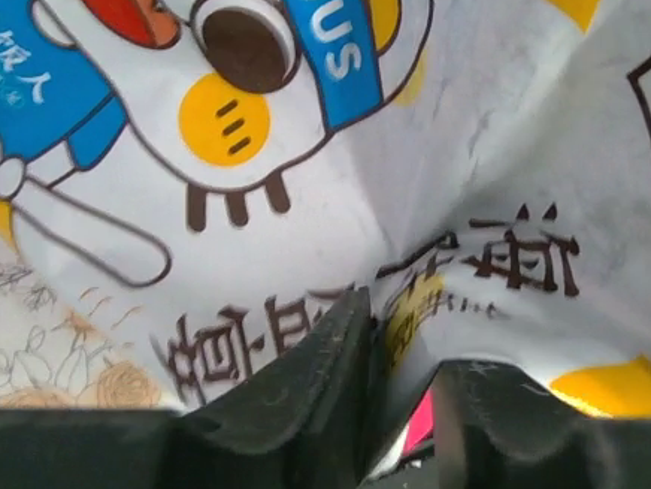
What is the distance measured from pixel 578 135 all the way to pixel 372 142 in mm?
47

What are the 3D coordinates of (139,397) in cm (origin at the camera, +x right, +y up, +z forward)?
(-8.2, -6.8, 30.3)

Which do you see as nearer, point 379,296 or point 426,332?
point 426,332

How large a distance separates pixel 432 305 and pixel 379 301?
0.024 m

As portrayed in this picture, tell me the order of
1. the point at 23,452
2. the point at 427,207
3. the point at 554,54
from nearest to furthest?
the point at 23,452 < the point at 554,54 < the point at 427,207

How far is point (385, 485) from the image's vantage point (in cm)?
33.3

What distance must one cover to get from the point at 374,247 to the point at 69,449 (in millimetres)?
111

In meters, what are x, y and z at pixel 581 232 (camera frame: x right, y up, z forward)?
(0.046, 0.002, 0.110)

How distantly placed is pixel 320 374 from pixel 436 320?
0.026 meters

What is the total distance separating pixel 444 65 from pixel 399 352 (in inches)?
2.27

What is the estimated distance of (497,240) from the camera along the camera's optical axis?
12.1 centimetres

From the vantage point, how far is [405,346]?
114 millimetres

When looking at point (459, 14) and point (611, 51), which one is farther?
point (459, 14)

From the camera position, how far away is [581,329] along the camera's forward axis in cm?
10.5

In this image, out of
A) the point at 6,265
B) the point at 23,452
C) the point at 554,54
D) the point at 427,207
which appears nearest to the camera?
the point at 23,452

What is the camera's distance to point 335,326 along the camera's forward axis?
118 millimetres

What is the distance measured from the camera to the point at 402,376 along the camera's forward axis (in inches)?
4.39

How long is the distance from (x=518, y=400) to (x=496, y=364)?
0.61 inches

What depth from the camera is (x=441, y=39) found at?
127 millimetres

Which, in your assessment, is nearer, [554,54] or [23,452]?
[23,452]

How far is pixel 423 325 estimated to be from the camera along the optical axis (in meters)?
0.113

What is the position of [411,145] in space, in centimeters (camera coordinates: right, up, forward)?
(1.9, 2.1, 13.5)

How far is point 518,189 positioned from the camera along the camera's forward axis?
119mm
